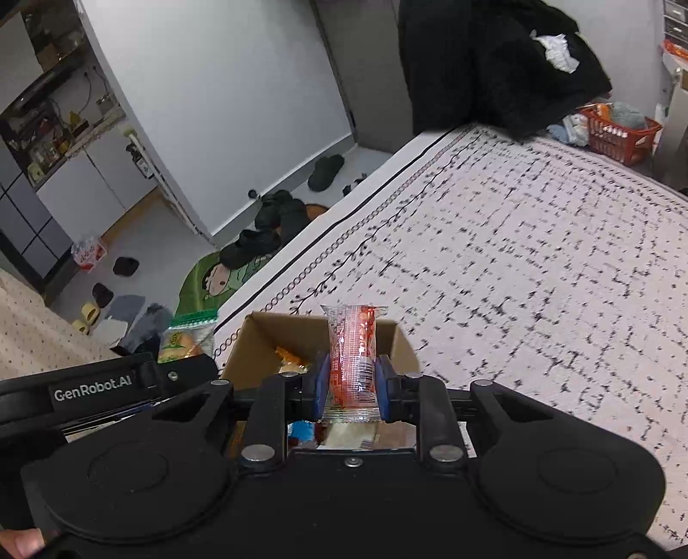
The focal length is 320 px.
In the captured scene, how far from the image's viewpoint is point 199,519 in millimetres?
36

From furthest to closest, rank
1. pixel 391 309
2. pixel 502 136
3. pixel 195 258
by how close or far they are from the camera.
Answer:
pixel 195 258 → pixel 502 136 → pixel 391 309

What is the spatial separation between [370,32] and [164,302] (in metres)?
1.424

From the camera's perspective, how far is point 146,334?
43.08 inches

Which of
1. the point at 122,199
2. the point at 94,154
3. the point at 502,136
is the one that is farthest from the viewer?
the point at 122,199

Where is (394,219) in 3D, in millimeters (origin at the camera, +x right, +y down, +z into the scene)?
(60, -94, 460)

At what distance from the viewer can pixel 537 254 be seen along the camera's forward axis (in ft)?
1.124

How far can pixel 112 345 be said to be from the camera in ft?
3.648

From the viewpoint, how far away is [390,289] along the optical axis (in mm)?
384

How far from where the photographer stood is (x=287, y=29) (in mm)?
1049

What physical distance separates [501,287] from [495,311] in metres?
0.034

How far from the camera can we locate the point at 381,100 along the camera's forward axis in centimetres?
126.8

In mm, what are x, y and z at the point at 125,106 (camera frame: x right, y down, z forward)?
(-855, -668, 841)

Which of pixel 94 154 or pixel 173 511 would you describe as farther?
pixel 94 154

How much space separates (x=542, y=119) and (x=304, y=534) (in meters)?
0.672

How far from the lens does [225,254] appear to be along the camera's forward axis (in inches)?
46.04

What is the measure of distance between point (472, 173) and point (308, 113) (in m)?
1.152

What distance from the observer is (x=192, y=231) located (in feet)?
4.914

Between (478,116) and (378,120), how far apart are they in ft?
3.158

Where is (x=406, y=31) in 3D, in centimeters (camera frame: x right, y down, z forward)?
(11.1, -53.1, 51.5)

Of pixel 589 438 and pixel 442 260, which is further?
pixel 442 260

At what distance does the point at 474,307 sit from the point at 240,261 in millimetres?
1015

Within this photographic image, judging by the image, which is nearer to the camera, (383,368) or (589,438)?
(589,438)
